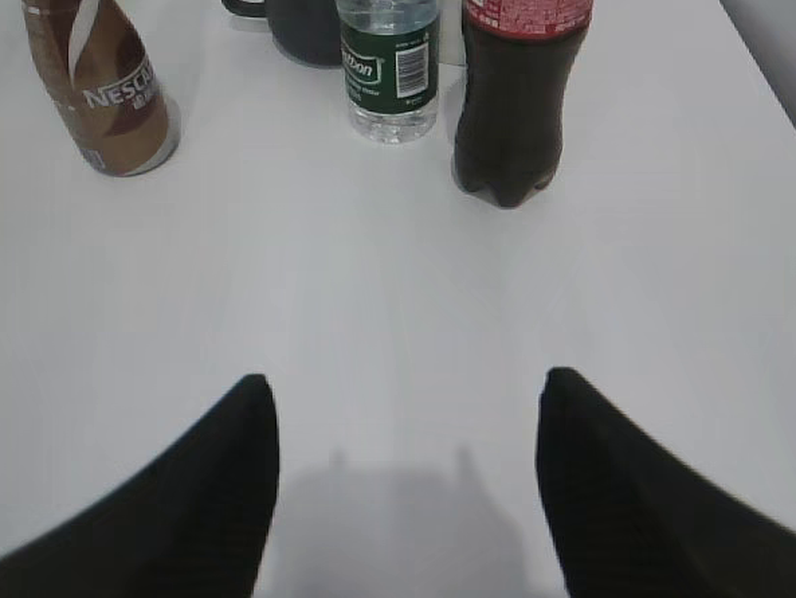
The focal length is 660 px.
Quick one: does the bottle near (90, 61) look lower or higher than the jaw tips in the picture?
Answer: higher
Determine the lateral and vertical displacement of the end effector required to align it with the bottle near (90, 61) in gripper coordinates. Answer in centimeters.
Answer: left by 15.4cm and up by 3.9cm
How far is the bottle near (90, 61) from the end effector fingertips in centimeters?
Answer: 29.5cm
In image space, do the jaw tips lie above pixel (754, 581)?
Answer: yes
